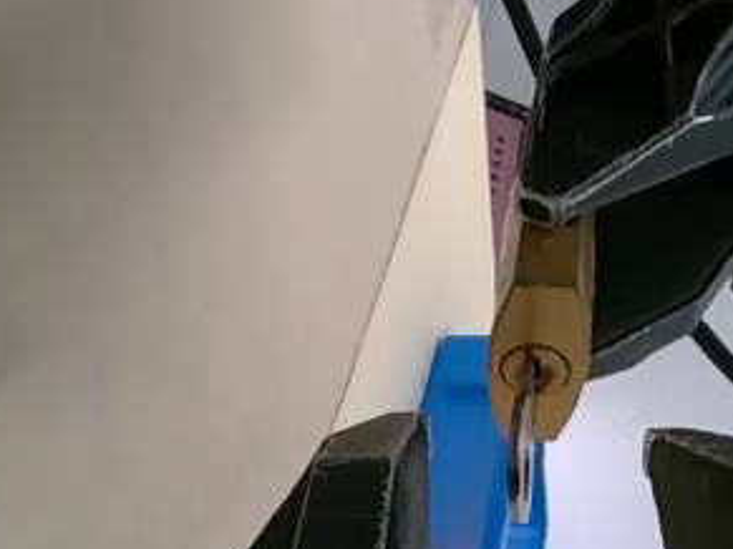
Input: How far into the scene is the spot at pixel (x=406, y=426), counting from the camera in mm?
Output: 102mm
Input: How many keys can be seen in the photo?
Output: There is one key.
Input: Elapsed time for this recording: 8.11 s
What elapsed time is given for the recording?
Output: The elapsed time given is 8.11 s.
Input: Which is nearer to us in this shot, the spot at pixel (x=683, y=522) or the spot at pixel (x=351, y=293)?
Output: the spot at pixel (x=683, y=522)
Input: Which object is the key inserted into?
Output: The key is in the keyhole of a tan, rounded lock-like piece.
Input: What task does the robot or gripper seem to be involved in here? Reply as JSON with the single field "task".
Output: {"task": "using a key in a lock"}
